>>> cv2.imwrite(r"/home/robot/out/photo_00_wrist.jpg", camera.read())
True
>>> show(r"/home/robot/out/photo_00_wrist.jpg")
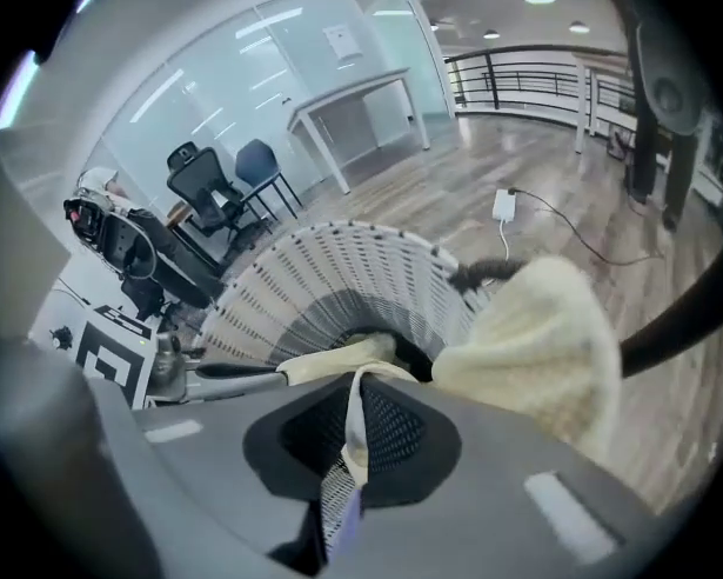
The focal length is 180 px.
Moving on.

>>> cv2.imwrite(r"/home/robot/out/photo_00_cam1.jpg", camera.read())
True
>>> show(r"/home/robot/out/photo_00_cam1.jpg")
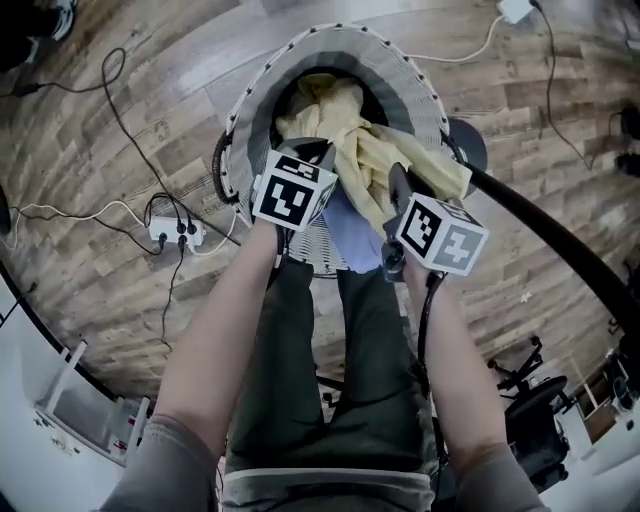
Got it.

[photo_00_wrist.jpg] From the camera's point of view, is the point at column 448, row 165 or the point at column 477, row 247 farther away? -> the point at column 448, row 165
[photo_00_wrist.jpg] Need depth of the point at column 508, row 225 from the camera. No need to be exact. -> approximately 56 centimeters
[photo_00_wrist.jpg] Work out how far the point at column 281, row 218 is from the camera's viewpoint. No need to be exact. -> approximately 171 centimeters
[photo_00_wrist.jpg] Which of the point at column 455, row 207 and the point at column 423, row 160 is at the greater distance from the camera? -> the point at column 423, row 160
